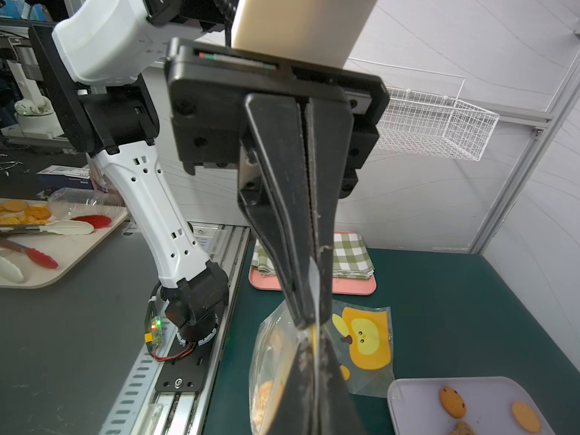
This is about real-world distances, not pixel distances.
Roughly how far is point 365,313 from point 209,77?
0.559 metres

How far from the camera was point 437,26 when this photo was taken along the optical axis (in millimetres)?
498

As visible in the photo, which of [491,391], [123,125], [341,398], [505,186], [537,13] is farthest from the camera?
[505,186]

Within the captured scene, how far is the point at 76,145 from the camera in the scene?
0.334 m

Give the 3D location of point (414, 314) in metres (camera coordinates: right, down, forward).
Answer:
(0.293, 0.213, 0.566)

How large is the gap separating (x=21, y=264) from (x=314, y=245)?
0.722 meters

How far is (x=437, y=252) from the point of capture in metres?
0.774

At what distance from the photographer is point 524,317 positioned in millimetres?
584

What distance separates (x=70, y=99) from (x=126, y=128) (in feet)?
0.180

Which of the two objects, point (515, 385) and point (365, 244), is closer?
point (515, 385)

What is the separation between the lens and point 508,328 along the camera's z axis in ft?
1.817

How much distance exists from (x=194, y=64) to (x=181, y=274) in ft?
1.079

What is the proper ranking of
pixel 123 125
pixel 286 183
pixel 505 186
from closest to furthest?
pixel 286 183 → pixel 123 125 → pixel 505 186

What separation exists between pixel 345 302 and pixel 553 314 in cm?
49.7

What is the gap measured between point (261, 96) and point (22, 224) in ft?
2.590

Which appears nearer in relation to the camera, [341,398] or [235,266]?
[341,398]

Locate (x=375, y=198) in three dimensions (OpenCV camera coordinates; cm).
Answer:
(24.7, -5.2, 69.5)

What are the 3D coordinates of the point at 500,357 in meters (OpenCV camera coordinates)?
(0.447, 0.277, 0.497)

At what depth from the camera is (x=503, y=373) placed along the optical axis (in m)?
0.469

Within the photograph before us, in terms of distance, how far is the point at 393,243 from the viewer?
2.534 feet

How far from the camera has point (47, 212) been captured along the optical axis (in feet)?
2.270

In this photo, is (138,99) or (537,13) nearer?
(138,99)

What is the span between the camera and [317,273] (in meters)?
0.094
